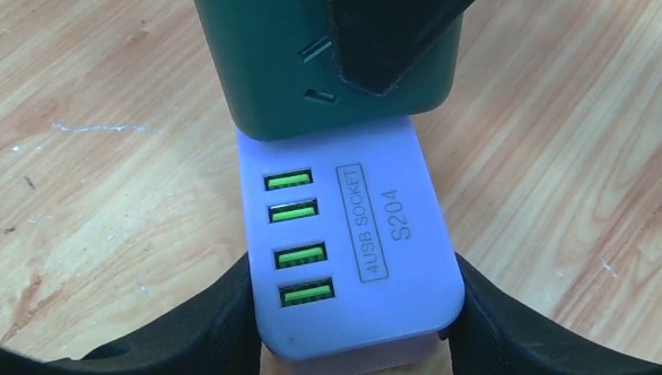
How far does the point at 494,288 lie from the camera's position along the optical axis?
0.363ft

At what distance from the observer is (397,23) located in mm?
91

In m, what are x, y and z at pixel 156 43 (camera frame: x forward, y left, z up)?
(0.208, 0.072, 0.059)

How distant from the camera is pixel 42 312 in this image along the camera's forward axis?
0.550 ft

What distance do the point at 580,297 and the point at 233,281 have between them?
0.358 feet

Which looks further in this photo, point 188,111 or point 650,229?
point 188,111

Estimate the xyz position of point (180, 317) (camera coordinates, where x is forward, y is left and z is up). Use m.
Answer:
(0.095, 0.029, -0.025)

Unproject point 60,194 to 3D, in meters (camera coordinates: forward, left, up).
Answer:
(0.184, 0.098, -0.003)

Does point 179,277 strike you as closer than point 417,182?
No

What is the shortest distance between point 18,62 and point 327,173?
0.532 feet

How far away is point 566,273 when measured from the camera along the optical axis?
0.154 m

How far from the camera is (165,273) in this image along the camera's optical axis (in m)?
0.168

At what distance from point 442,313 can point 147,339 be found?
0.061 m

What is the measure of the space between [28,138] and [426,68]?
0.532 feet

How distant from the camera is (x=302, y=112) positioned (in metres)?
0.114

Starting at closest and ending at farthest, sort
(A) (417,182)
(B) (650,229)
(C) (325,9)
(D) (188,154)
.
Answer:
(C) (325,9)
(A) (417,182)
(B) (650,229)
(D) (188,154)

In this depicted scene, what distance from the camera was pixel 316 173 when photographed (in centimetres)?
12.3

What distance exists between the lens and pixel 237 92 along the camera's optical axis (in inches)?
4.30

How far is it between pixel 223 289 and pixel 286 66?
0.051m

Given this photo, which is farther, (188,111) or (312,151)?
(188,111)

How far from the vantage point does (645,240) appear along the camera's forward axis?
0.155m

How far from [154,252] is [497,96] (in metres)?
0.137

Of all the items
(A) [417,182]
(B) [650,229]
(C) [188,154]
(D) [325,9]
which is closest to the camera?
(D) [325,9]
